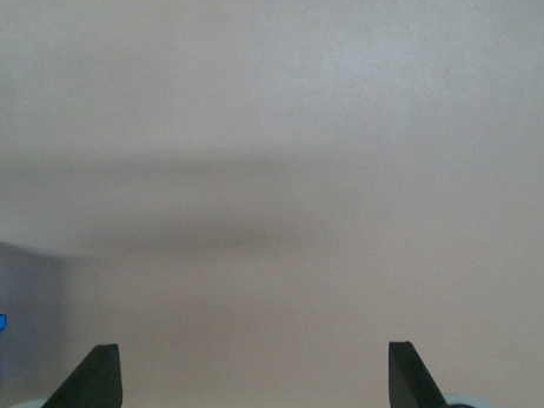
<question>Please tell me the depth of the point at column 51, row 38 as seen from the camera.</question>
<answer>about 59.2cm</answer>
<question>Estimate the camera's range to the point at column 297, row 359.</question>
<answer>about 67.0cm</answer>
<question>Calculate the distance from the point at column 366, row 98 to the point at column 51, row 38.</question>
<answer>about 42.0cm</answer>
